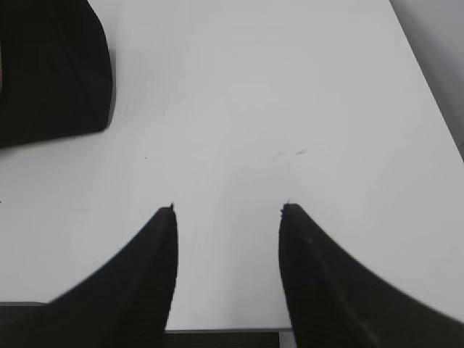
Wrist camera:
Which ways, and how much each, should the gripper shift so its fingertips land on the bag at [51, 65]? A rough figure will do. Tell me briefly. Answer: Approximately 162 mm left, 16 mm up and 247 mm forward.
